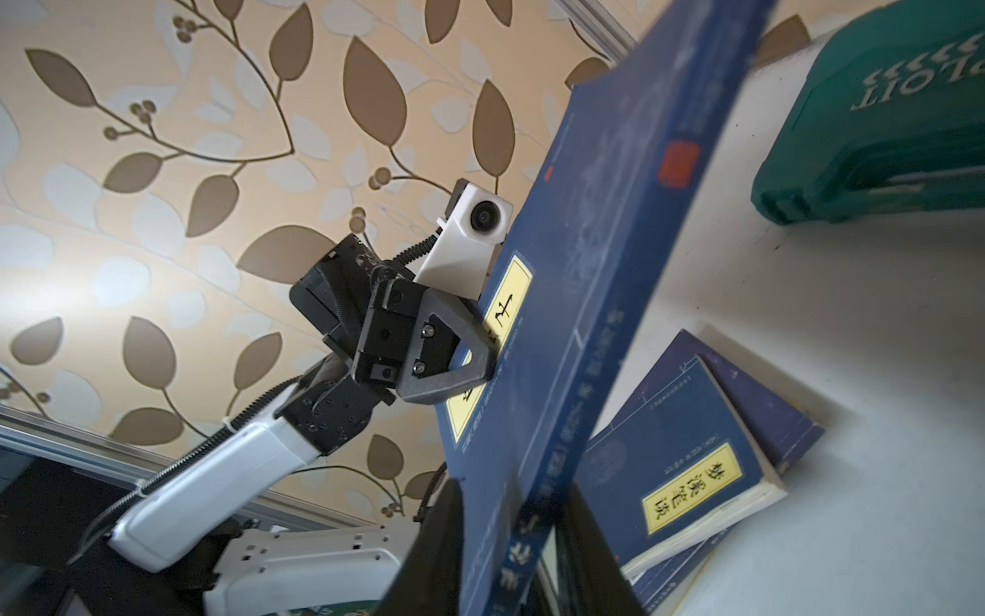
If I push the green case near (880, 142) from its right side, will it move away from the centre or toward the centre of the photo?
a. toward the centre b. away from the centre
a. toward the centre
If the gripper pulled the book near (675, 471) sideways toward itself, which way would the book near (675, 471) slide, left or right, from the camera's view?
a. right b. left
b. left
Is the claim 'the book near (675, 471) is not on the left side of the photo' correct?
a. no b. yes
b. yes
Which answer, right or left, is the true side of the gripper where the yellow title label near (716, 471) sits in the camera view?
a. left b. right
b. right
